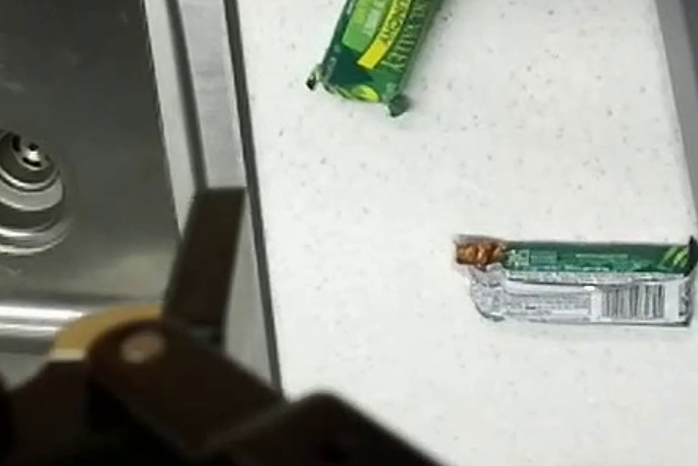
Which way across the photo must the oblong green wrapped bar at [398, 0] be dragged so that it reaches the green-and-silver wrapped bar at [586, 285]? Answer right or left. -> Right.
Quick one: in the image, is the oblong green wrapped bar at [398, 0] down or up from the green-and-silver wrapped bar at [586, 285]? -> Up.
